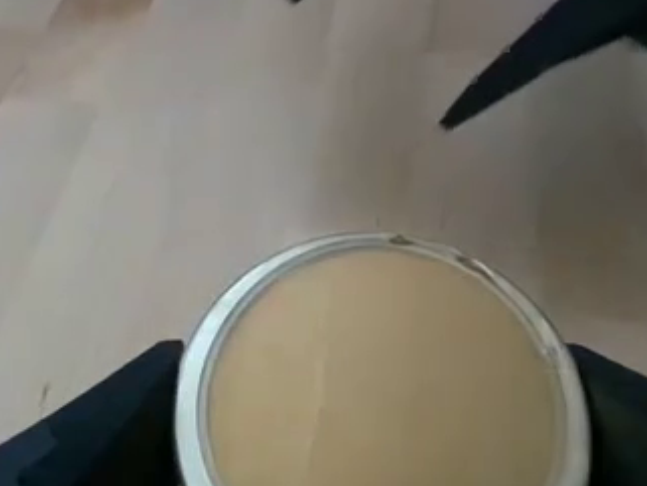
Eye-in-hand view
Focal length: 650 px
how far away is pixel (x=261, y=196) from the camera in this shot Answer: 261 millimetres
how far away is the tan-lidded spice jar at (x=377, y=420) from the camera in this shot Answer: 91 millimetres
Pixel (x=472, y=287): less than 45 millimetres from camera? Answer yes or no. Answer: No
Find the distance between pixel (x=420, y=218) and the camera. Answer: 255 millimetres
